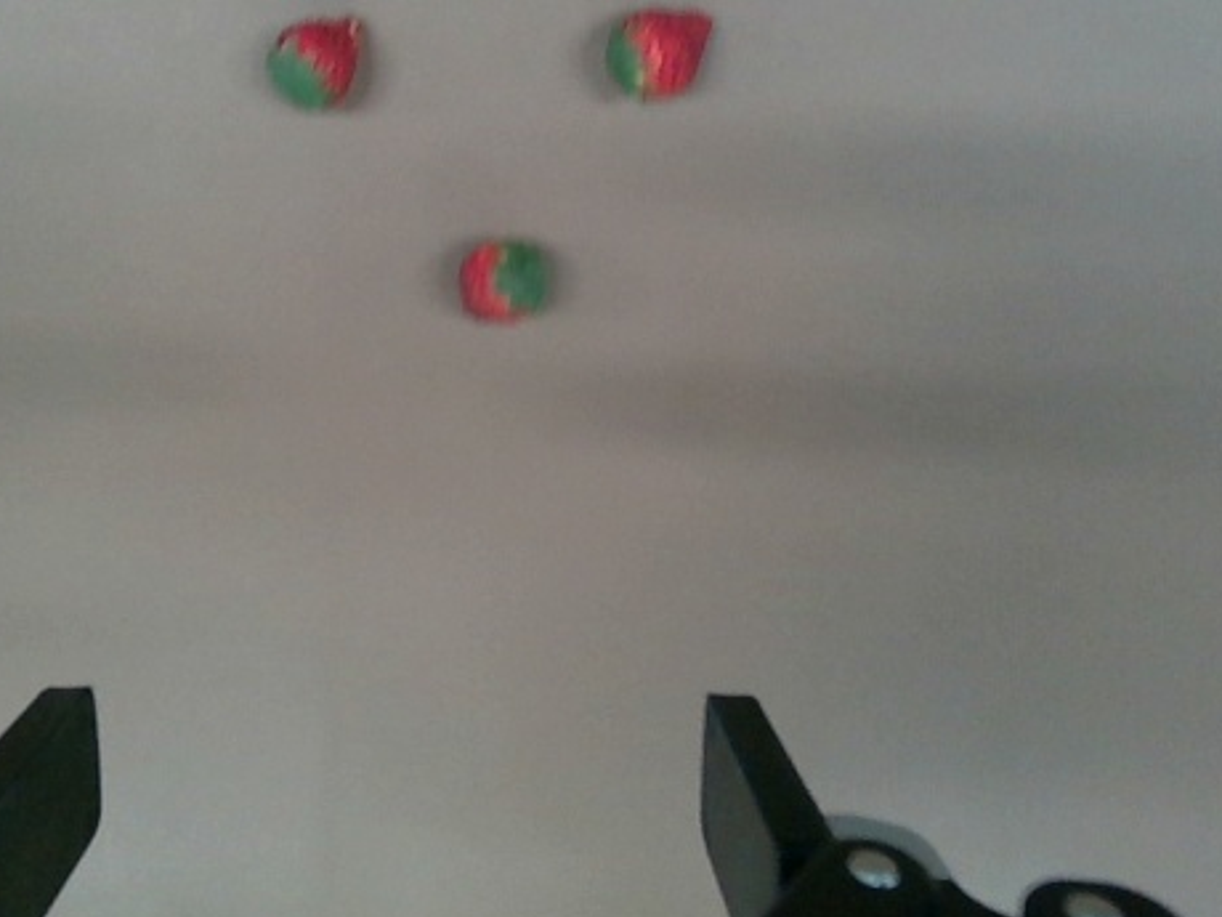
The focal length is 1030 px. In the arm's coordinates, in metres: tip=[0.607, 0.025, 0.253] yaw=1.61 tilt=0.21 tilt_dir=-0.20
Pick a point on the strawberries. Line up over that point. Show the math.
Strawberries: at (503, 280)
Spot straight below the gripper: (475, 303)
Offset right in the picture ≈ 0.010 m
Offset up in the picture ≈ 0.009 m
Picture right, in the arm's axes = (cos(yaw), sin(yaw)) = (cos(1.61), sin(1.61)) = (-0.039, 0.999)
Picture up, in the arm's axes = (-sin(yaw), cos(yaw)) = (-0.999, -0.039)
Move = offset right × picture right + offset up × picture up = 0.010 × (-0.039, 0.999) + 0.009 × (-0.999, -0.039) = (-0.009, 0.010) m
New position = tip + move = (0.607, 0.025) + (-0.009, 0.010) = (0.598, 0.035) m
Length of the move = √((-0.009)² + 0.010²) = 0.013 m
Lined up before the move (within 0.02 m)? 0.013 < 0.02, so yes
